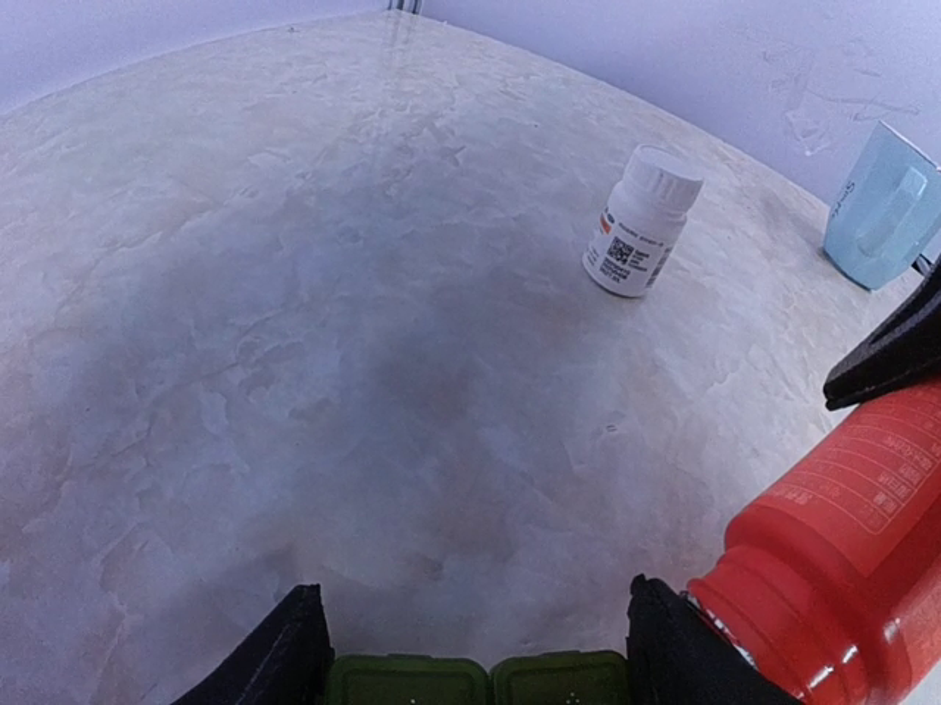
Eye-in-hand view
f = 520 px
Question: The pale blue mug lands on which side, left or right, if the image is flipped top-to-bottom?
[A] left
[B] right
Answer: B

Question: After a horizontal mirror of the image, is the pale blue mug found to the right or left of the white pill bottle seen at 641,223?
[A] right
[B] left
Answer: B

Question: First claim: the pale blue mug is nearer the camera than the orange bottle seen at 825,583. Second claim: the orange bottle seen at 825,583 is nearer the camera than the pale blue mug. Which is true, the first claim or the second claim?
[A] the second claim
[B] the first claim
Answer: A

Question: If you crop this photo a little at a time from the top edge, which of the orange bottle seen at 825,583 or the pale blue mug gets cut off first?
[A] the orange bottle
[B] the pale blue mug
Answer: B

Question: If two balls were rolled at equal speed straight from the camera, one to the pale blue mug and one to the orange bottle seen at 825,583, which object would be hit later, the pale blue mug or the orange bottle seen at 825,583?
[A] the pale blue mug
[B] the orange bottle
Answer: A

